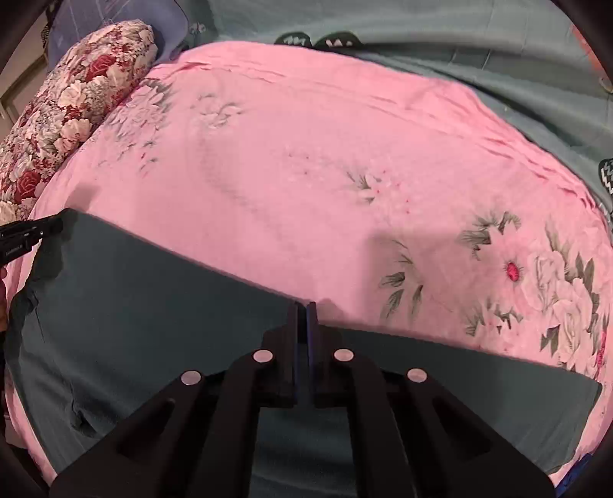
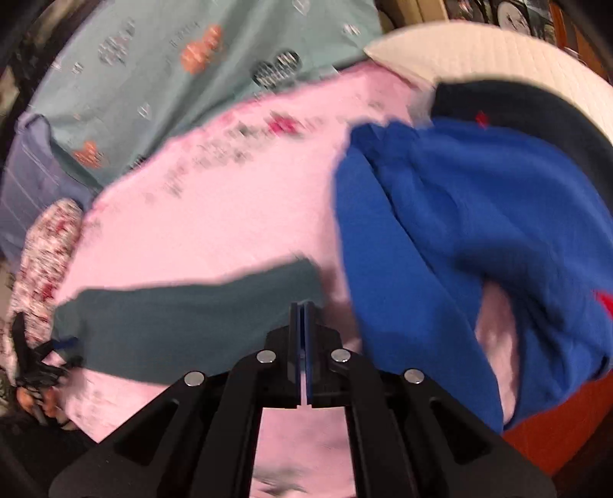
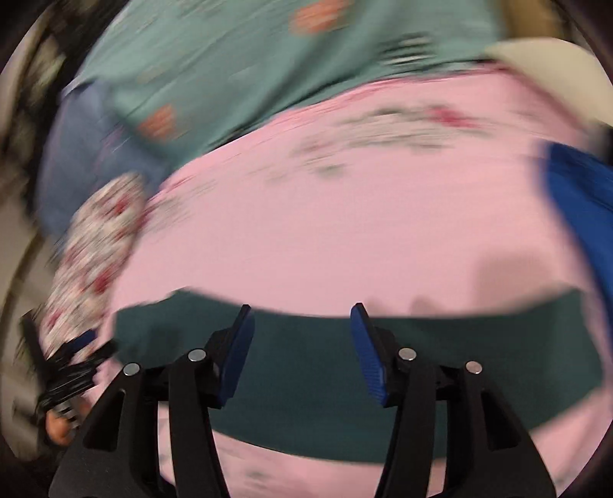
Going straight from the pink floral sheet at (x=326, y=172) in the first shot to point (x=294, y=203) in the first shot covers 3.7 cm.
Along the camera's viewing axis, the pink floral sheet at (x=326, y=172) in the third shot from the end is 17.2 cm out.
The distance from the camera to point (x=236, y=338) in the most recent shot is 8.8 cm.
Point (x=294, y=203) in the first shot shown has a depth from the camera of 16.2 cm.
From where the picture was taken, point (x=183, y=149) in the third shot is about 68.0 cm away.
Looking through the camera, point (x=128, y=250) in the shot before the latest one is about 36.0 cm away.
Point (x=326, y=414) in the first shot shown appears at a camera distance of 10.5 cm.
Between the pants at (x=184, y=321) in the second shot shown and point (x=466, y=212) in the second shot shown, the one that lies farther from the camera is the pants at (x=184, y=321) in the second shot shown.
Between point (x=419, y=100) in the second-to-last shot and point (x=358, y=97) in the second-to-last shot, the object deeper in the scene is point (x=358, y=97) in the second-to-last shot.
